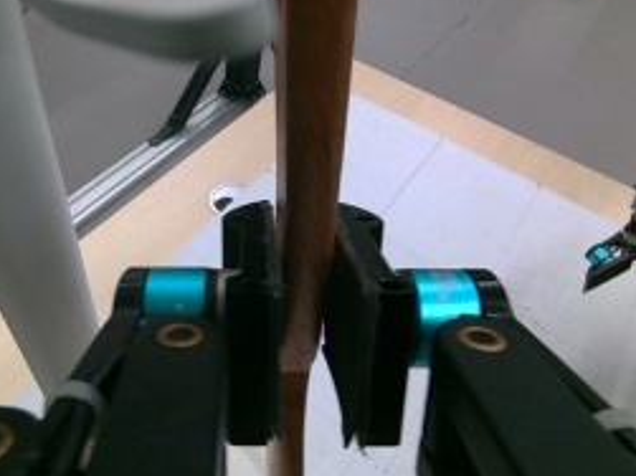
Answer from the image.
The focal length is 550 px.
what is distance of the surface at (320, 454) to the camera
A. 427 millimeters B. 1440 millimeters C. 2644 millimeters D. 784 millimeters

A

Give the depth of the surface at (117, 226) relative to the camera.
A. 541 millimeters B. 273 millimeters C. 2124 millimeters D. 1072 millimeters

A

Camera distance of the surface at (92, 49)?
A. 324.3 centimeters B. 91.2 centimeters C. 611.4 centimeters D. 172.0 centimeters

D

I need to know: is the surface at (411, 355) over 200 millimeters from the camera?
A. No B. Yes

A

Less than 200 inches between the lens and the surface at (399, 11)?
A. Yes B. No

A

